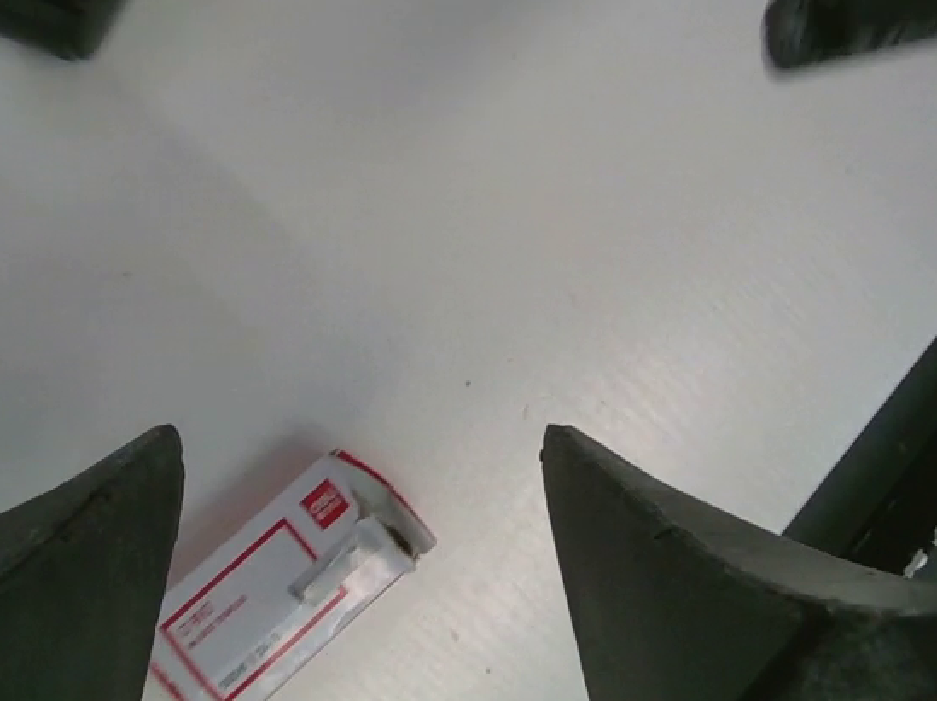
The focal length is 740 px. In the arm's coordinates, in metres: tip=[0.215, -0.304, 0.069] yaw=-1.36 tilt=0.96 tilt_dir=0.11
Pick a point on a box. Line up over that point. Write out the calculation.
Box: at (279, 590)
Going straight down, the gripper lands at: (333, 435)
Gap right in the image ≈ -0.015 m
Gap up in the image ≈ -0.039 m
Image right, in the arm's axes = (cos(yaw), sin(yaw)) = (cos(-1.36), sin(-1.36)) = (0.209, -0.978)
Image up, in the arm's axes = (-sin(yaw), cos(yaw)) = (0.978, 0.209)
Move = gap right × image right + gap up × image up = -0.015 × (0.209, -0.978) + (-0.039) × (0.978, 0.209) = (-0.041, 0.007) m
Target = tip + move = (0.215, -0.304) + (-0.041, 0.007) = (0.174, -0.297) m
Length of the move = √((-0.041)² + 0.007²) = 0.042 m
Lined up to begin with (within 0.02 m)? 0.042 ≥ 0.02, so no
